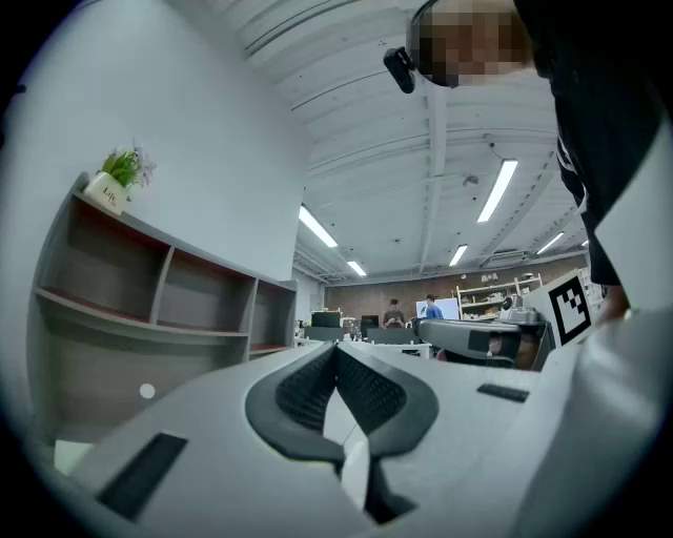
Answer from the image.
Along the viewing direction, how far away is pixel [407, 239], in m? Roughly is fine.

3.6 meters

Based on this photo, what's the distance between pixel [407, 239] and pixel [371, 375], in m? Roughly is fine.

4.0 meters

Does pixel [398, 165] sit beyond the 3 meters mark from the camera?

nope

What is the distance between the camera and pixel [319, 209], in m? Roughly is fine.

2.7 meters

